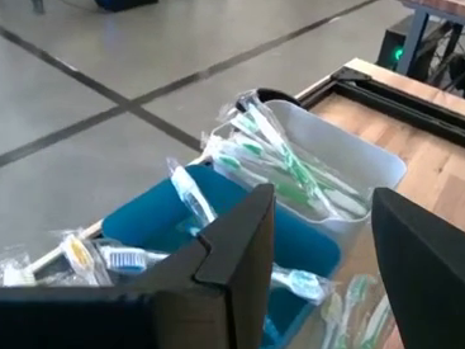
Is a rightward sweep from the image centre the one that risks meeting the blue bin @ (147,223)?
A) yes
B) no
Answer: B)
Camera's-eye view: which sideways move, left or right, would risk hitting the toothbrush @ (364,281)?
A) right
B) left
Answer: A)
